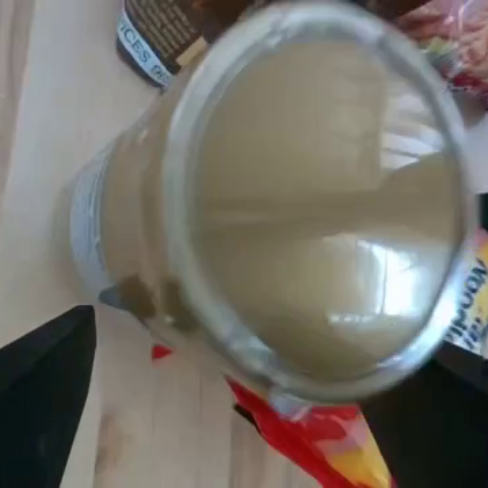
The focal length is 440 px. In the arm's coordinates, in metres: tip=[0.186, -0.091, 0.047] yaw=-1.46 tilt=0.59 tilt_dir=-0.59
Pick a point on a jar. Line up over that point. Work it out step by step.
Jar: at (290, 204)
Where the gripper would land: (147, 312)
Offset right in the image ≈ -0.015 m, ignoring height (the point only appears right of the landing spot because of the viewpoint)
Offset up in the image ≈ 0.022 m
Image right, in the arm's axes = (cos(yaw), sin(yaw)) = (cos(-1.46), sin(-1.46)) = (0.111, -0.994)
Image up, in the arm's axes = (-sin(yaw), cos(yaw)) = (0.994, 0.111)
Move = offset right * image right + offset up * image up = -0.015 * (0.111, -0.994) + 0.022 * (0.994, 0.111) = (0.020, 0.017) m
Goal = tip + move = (0.186, -0.091) + (0.020, 0.017) = (0.206, -0.074) m
Length of the move = sqrt(0.020^2 + 0.017^2) = 0.026 m
Lined up already (within 0.02 m)? 0.026 >= 0.02, so no
